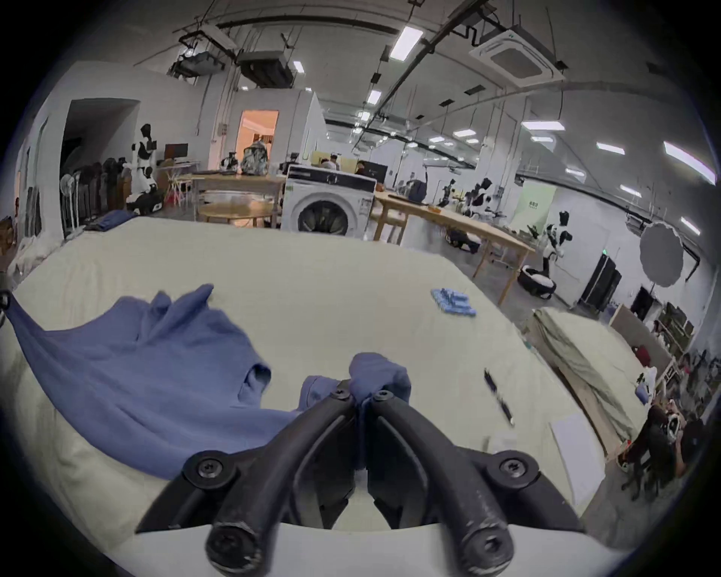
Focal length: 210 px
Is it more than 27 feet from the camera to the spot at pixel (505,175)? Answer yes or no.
No.
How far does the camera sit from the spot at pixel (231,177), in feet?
4.0 feet.
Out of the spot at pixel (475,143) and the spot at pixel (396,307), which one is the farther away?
The spot at pixel (475,143).
